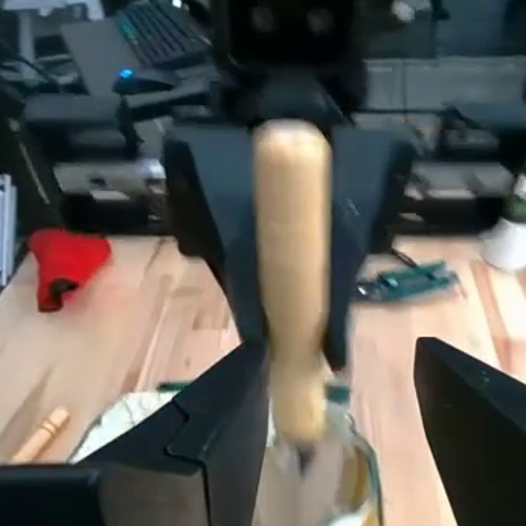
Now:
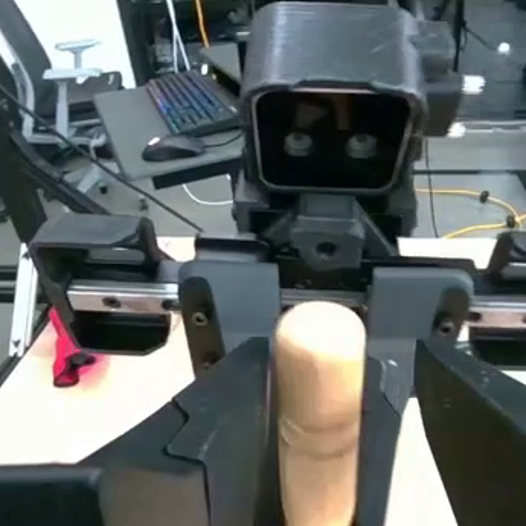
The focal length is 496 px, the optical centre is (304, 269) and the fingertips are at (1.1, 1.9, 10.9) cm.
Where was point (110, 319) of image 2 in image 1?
[93, 210]
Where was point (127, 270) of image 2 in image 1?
[108, 156]
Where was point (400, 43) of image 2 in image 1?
out of view
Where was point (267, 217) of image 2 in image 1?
[237, 96]
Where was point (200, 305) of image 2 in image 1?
[183, 173]
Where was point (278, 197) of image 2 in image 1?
[246, 79]
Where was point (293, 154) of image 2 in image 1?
[258, 29]
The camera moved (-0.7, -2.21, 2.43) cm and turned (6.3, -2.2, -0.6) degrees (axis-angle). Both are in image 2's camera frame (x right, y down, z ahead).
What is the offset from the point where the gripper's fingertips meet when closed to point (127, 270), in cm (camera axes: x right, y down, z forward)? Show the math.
Match in image 1: (108, 156)
Lens distortion: small
Corrected for the turn = (108, 156) rotated by (-6.3, 2.2, 0.6) degrees = (134, 211)
Parallax in y = 211 - 270 = -59 px
Pixels from centre = 211 - 269 = -58 px
Depth = (focal length * move down - pixels from centre * move ahead) / parallax = (496 * (-2.21) - (-58) * 2.43) / (-59) = (-1096.16 - (-140.94)) / (-59) = -955.22 / (-59) = 16.2 cm
Right of the camera = (x - centre x) * depth / focal length = (127 - 304) * 16.2 / 496 = -5.8 cm
Down from the camera = (y - centre y) * depth / focal length = (270 - 269) * 16.2 / 496 = 0.0 cm
Offset = (right, down, depth) - fingertips = (-5.8, 0.0, 16.2) - (1.1, 1.9, 10.9) = (-6.9, -1.9, 5.3) cm
Between the fingers? no
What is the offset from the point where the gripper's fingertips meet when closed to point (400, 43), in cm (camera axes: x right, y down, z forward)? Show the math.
Match in image 1: out of view, so can't triangulate
Depth by eye ≈ 13.3 cm
Right of the camera = (x - centre x) * depth / focal length = (400 - 304) * 13.3 / 496 = 2.6 cm
Down from the camera = (y - centre y) * depth / focal length = (43 - 269) * 13.3 / 496 = -6.1 cm
Offset = (right, down, depth) - fingertips = (2.6, -6.1, 13.3) - (1.1, 1.9, 10.9) = (1.5, -8.0, 2.4) cm
Between the fingers? no
